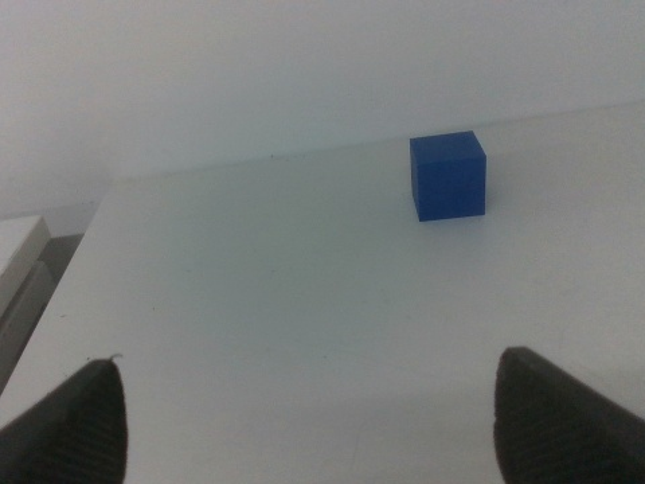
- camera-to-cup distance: not in view
